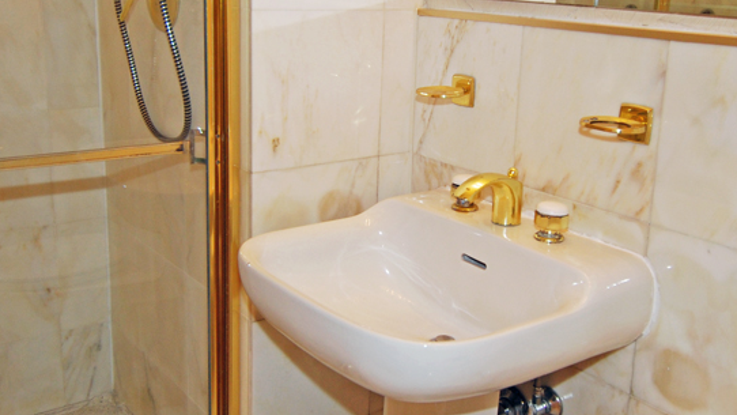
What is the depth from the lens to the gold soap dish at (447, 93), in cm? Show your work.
Edge pixels: (416, 89), (474, 100)
Physical span parallel to the image plane ~ 11.4 cm
Span in pixels = sqrt((474 - 416)**2 + (100 - 89)**2) = 59 px
Focal length ~ 840 px
Distance from the camera = focal length * physical span / span in pixels = 840 * 11.4 / 59 = 162.3 cm
